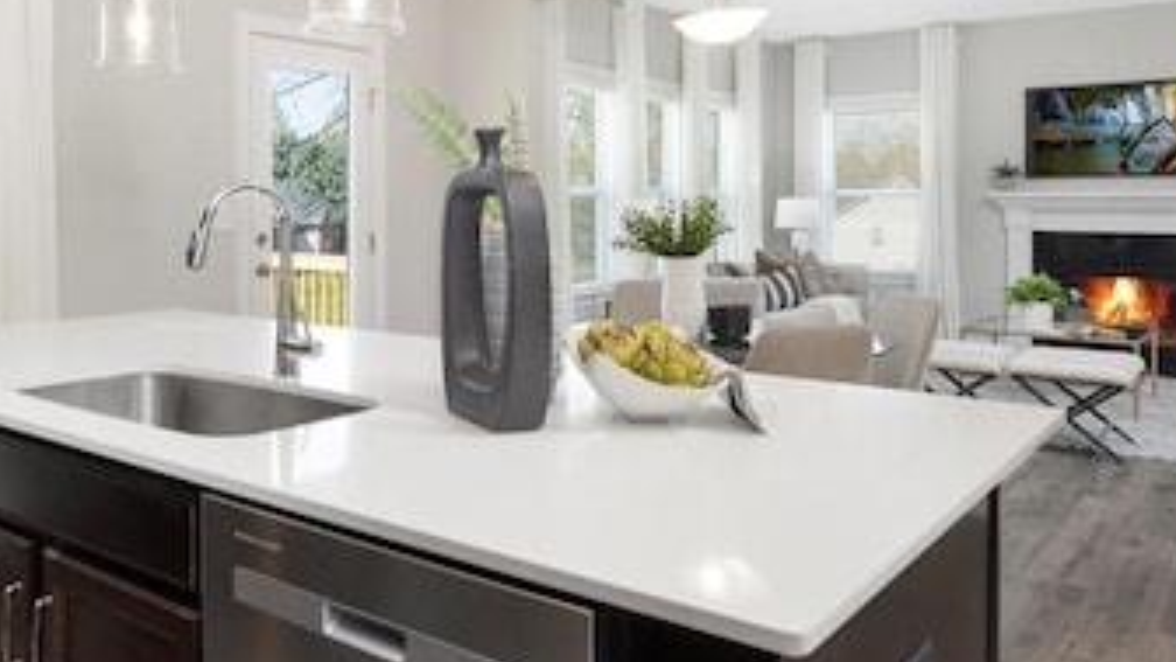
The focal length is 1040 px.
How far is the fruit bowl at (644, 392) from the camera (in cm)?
167.5
